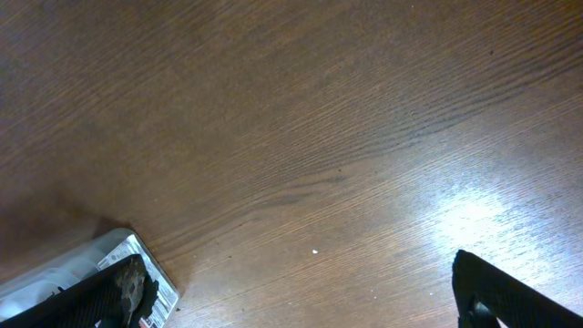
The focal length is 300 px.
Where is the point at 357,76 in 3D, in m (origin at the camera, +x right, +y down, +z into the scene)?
(0.060, -0.076, 0.258)

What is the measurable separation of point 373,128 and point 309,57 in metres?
0.085

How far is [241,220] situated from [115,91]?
0.176 m

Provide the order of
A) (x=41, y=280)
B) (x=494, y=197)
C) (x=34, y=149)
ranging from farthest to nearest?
1. (x=34, y=149)
2. (x=494, y=197)
3. (x=41, y=280)

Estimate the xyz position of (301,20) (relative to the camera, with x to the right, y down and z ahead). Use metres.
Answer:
(0.011, -0.121, 0.249)

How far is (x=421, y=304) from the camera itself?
1.042 feet

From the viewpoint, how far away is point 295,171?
288 millimetres

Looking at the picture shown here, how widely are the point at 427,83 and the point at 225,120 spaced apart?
184 mm

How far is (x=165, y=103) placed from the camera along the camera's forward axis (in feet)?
0.917

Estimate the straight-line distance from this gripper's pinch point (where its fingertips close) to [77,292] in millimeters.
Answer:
56

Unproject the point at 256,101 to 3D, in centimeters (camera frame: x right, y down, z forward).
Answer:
(-3.0, -5.6, 27.2)

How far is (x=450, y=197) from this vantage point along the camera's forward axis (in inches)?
11.08

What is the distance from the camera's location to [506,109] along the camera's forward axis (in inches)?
10.06

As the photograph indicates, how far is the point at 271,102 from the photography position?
0.888 ft

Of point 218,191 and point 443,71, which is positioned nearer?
point 443,71

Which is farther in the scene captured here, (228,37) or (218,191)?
(218,191)

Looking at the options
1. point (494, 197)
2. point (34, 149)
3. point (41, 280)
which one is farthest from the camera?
point (34, 149)

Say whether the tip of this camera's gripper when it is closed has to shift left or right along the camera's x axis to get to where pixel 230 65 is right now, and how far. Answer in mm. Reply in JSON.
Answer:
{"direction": "left", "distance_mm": 52}

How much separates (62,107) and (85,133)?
3.2cm

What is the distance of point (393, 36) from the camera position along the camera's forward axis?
24.7 centimetres

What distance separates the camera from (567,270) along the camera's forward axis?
293 mm

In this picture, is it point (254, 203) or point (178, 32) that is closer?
point (178, 32)

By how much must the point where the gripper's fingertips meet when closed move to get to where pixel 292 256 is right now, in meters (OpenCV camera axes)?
(0.004, 0.065, 0.219)

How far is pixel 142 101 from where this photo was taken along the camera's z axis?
0.922 feet

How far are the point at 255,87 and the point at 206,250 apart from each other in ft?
0.595

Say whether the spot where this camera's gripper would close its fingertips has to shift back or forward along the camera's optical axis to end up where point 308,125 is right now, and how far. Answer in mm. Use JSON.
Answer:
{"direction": "forward", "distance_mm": 179}

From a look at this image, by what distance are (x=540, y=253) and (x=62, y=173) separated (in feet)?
1.628
